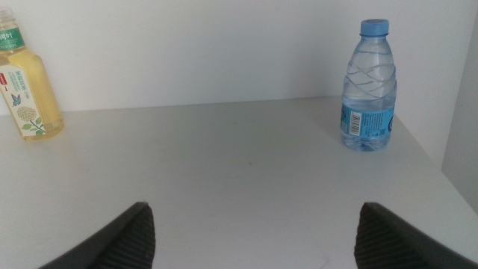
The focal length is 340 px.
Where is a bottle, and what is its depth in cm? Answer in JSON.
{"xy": [369, 93], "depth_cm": 40.8}
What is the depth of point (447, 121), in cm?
65.5
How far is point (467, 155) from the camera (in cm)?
61.8
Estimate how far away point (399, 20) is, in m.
0.563
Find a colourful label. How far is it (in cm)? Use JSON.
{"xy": [367, 124], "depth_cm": 41.9}
